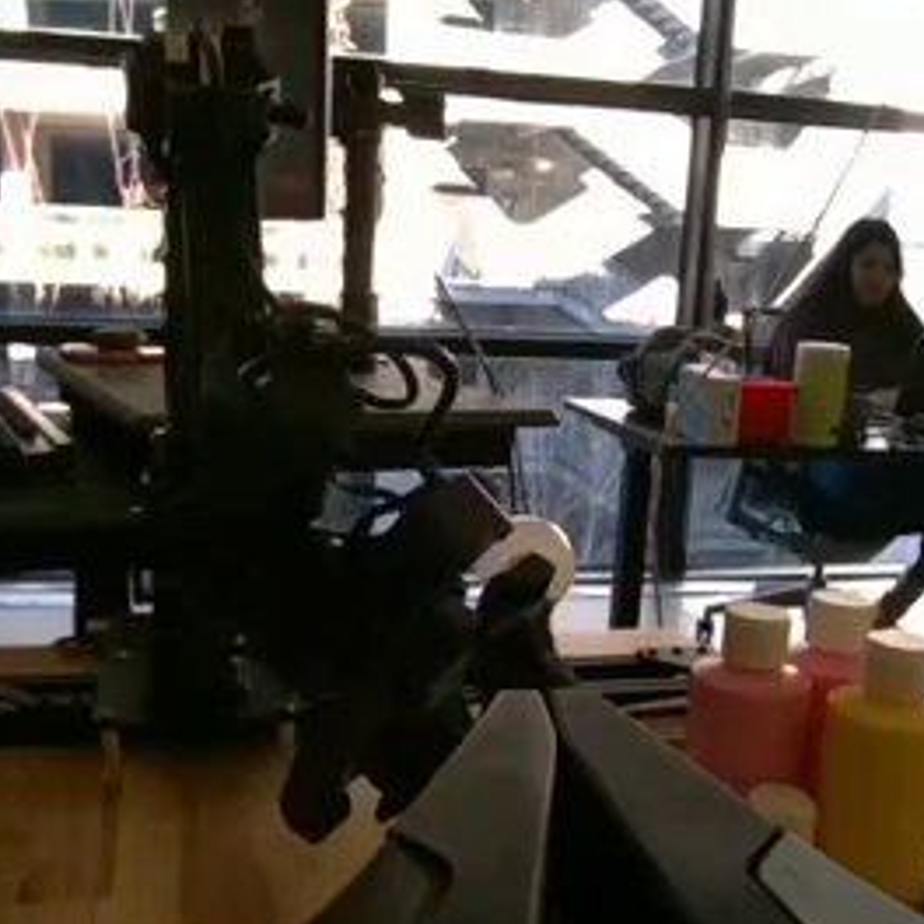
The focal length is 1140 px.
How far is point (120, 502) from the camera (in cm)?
104.5
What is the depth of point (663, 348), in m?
2.855
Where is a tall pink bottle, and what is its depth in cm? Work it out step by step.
Pixel: (750, 687)
Endpoints: (692, 692), (807, 705)
Apparent size = sqrt((807 - 692)^2 + (705 - 692)^2) = 116 px
Actual size ≈ 4.6 cm
Distance = focal length * actual size / apparent size = 1140 * 4.6 / 116 = 45.2 cm
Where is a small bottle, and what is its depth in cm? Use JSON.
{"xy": [841, 610], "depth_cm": 48.9}
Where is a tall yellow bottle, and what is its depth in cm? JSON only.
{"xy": [890, 747], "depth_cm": 43.0}
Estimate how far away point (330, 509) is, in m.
0.490
